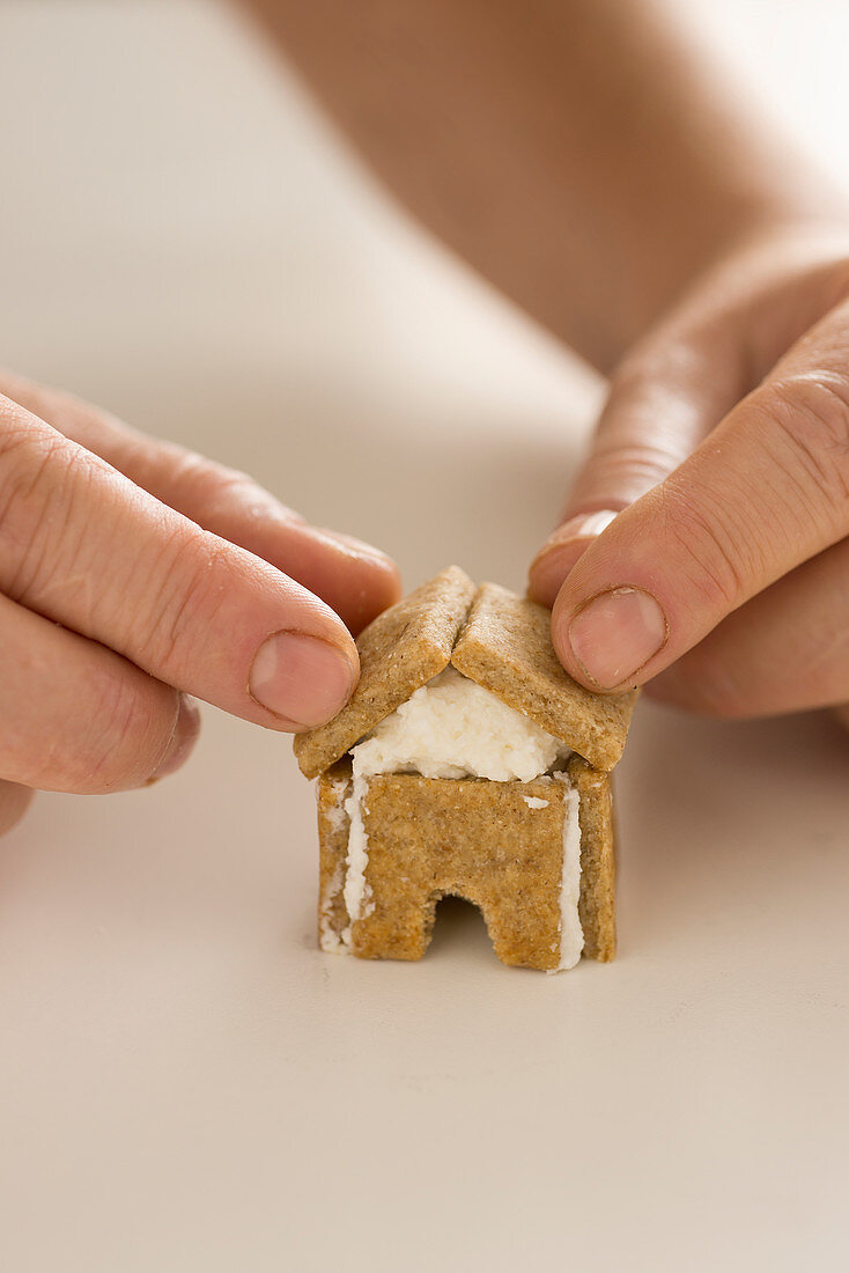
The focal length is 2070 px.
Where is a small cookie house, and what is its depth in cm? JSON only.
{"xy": [466, 785], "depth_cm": 25.9}
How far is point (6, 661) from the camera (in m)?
0.262
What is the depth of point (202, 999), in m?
0.261
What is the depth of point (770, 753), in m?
0.321
